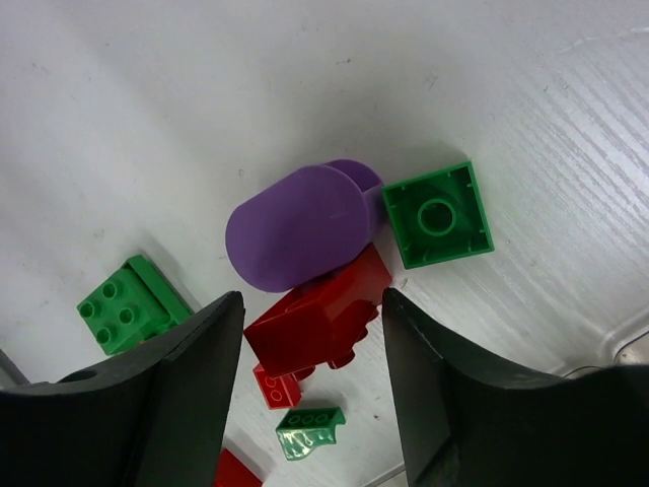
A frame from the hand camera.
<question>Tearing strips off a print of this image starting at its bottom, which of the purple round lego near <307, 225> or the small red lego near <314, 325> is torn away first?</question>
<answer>the small red lego</answer>
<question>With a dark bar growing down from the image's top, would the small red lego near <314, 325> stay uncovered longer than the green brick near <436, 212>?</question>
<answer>yes</answer>
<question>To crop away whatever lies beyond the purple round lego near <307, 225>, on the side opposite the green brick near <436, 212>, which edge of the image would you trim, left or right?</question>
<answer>left</answer>
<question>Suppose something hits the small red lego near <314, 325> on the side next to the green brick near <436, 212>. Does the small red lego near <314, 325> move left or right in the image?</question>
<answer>left</answer>
